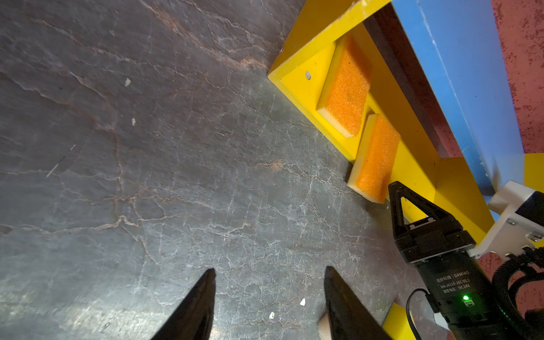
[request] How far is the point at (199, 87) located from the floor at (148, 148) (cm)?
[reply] about 7.0 cm
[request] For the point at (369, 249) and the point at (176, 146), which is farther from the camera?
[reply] the point at (369, 249)
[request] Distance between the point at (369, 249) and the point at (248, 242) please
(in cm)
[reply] about 23.9 cm
